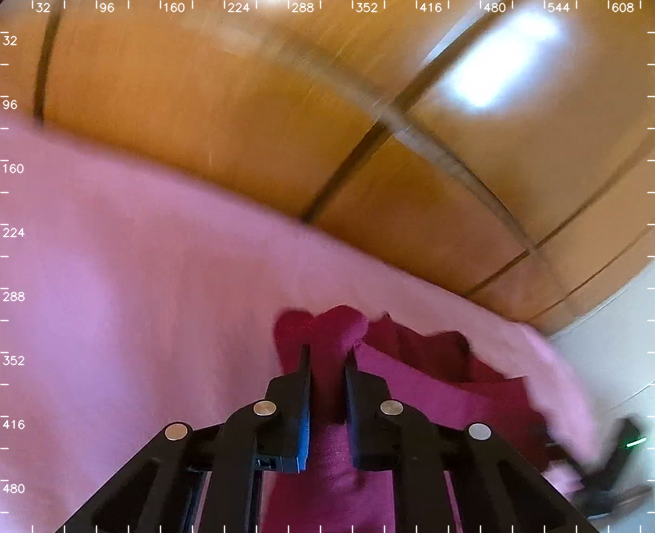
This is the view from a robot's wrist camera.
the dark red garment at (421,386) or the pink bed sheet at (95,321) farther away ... dark red garment
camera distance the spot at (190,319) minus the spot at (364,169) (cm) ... -13.8
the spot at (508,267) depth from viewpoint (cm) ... 49.0
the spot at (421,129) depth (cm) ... 27.3
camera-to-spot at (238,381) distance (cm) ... 16.6
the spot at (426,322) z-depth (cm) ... 35.1
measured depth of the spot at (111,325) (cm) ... 13.3
